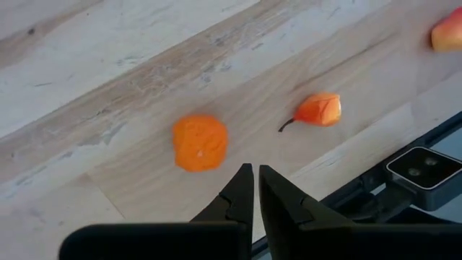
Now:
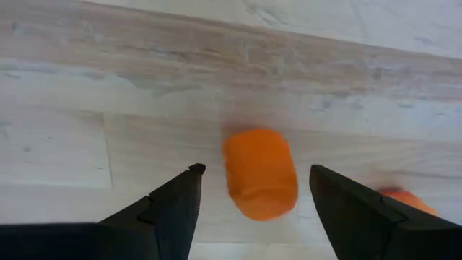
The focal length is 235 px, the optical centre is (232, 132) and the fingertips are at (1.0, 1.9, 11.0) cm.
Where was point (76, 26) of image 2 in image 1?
[41, 134]
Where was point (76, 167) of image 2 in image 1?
[94, 218]
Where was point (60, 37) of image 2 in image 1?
[38, 145]
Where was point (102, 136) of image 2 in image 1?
[97, 188]
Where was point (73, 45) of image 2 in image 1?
[46, 145]
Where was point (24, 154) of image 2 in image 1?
[61, 227]
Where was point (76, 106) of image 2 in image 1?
[69, 178]
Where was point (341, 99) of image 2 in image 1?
[212, 70]
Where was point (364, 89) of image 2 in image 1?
[221, 56]
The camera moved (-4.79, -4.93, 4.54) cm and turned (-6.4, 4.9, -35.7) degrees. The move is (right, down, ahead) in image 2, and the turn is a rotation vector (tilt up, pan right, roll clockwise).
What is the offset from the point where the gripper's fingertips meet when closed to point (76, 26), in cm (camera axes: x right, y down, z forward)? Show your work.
In image 1: (41, 134)
Lens distortion: small
Without the rotation = (41, 134) rotated by (6.4, -4.9, 35.7) degrees = (47, -23)
Parallax in y = -23 - 26 = -49 px
Pixels from centre = -23 - 132 = -155 px
Depth = (focal length × move down - pixels from centre × move ahead) / parallax = (235 × (-4.93) - (-155) × 4.54) / (-49) = (-1158.55 - (-703.7)) / (-49) = -454.85 / (-49) = 9.3 cm
Right of the camera ≈ -6.3 cm
Down from the camera ≈ -4.3 cm
Offset = (right, down, depth) - fingertips = (-6.3, -4.3, 9.3) - (1.0, 1.9, 11.0) = (-7.3, -6.2, -1.7) cm
Between the fingers? no
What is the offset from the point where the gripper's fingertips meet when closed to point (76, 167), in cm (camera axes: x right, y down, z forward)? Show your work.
In image 1: (94, 218)
Lens distortion: small
Without the rotation = (94, 218) rotated by (6.4, -4.9, 35.7) degrees = (50, 89)
Parallax in y = 89 - 167 = -78 px
Pixels from centre = 89 - 132 = -43 px
Depth = (focal length × move down - pixels from centre × move ahead) / parallax = (235 × (-4.93) - (-43) × 4.54) / (-78) = (-1158.55 - (-195.22)) / (-78) = -963.33 / (-78) = 12.4 cm
Right of the camera ≈ -8.4 cm
Down from the camera ≈ 1.9 cm
Offset = (right, down, depth) - fingertips = (-8.4, 1.9, 12.4) - (1.0, 1.9, 11.0) = (-9.4, 0.0, 1.4) cm
Between the fingers? no
